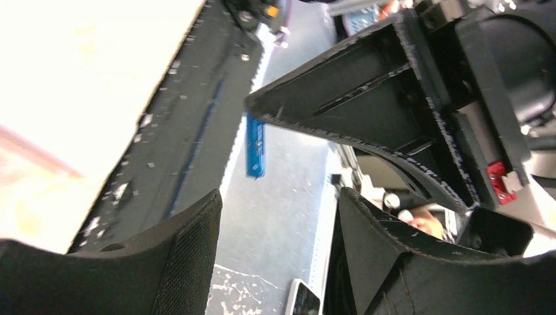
For this frame, decide whether the end effector is aligned with the blue battery at pixel (256,126) to within 10 millimetres.
Options: No | Yes
Answer:
No
Along the direction of approach, how far does the blue battery at pixel (256,126) lie ahead of the tips?
Options: 15 millimetres | 29 millimetres
Answer:
29 millimetres
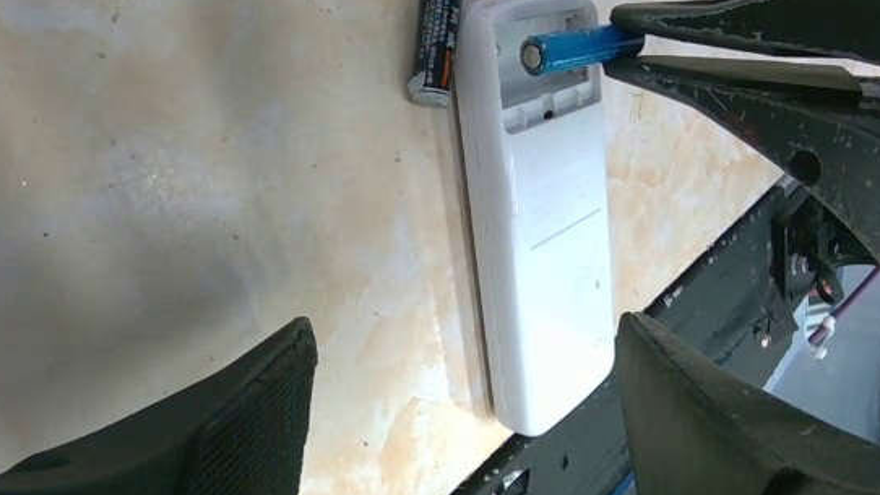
Along the direction of approach, how far does the blue battery lie ahead of the tips?
Options: 73 millimetres | 37 millimetres | 276 millimetres | 142 millimetres
Answer:
73 millimetres
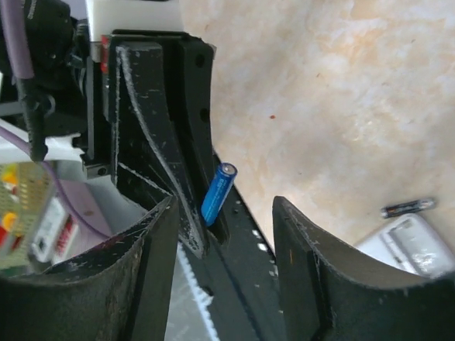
Along the direction of approach, how far does the blue battery at pixel (226,170) lie ahead of the tips?
Options: 24 millimetres | 47 millimetres
Answer:
24 millimetres
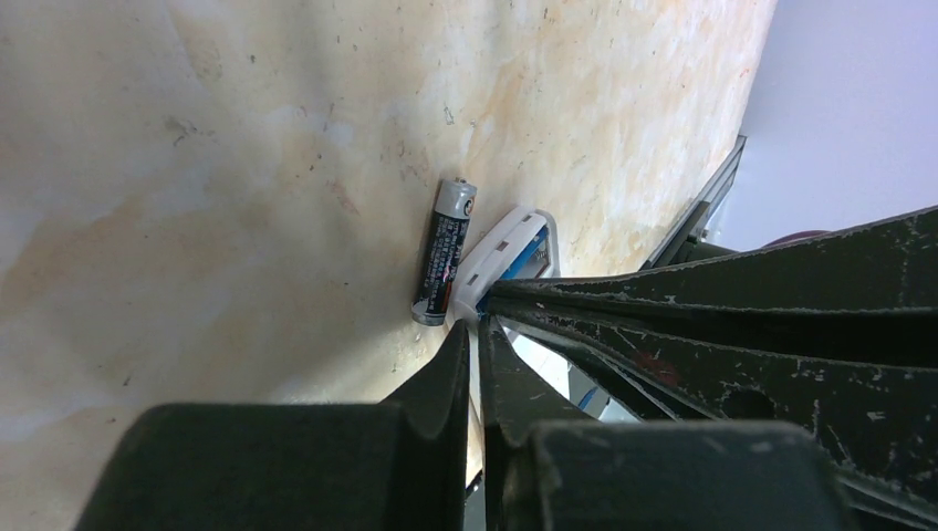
Along the direction of approach, how far does the dark battery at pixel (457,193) lie ahead of the tips? A rough figure will do.
Answer:
18 millimetres
